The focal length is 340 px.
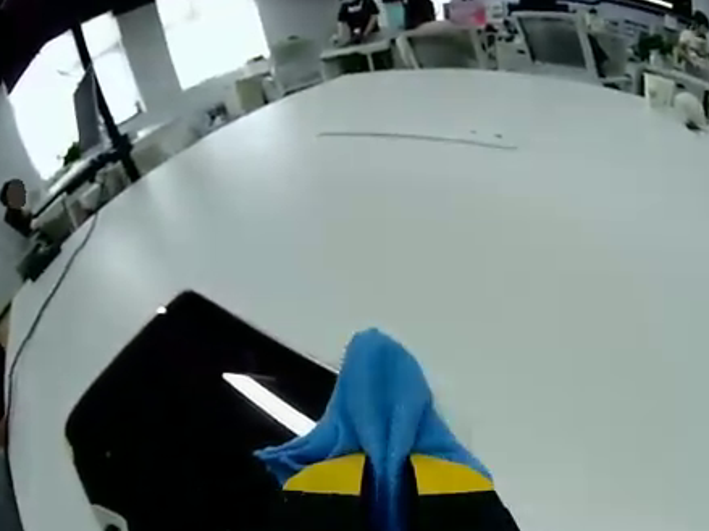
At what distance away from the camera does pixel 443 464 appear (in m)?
0.09

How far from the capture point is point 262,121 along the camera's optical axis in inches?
27.83

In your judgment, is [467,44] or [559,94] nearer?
[559,94]

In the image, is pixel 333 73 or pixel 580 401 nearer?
pixel 580 401

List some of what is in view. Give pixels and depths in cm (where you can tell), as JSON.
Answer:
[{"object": "blue cloth", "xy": [377, 402], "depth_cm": 11.3}, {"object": "white table", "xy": [562, 233], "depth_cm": 21.0}, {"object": "mirror", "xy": [183, 443]}]

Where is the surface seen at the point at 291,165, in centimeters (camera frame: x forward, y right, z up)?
(40.9, -7.8, 12.5)

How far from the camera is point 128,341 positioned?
22.3cm

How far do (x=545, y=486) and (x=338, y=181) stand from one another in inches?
12.08

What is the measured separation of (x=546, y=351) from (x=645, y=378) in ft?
0.19

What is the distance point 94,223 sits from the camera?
1.743ft

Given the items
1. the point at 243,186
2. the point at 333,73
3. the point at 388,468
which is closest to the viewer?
the point at 388,468

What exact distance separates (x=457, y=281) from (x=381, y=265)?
51 mm

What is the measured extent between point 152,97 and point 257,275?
5.03 m

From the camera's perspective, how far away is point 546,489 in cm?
9.6

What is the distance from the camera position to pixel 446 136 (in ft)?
1.27

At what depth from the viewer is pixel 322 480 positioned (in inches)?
3.23

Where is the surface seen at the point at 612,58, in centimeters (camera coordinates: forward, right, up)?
(117.4, 131.8, 116.2)

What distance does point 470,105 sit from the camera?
1.625 feet
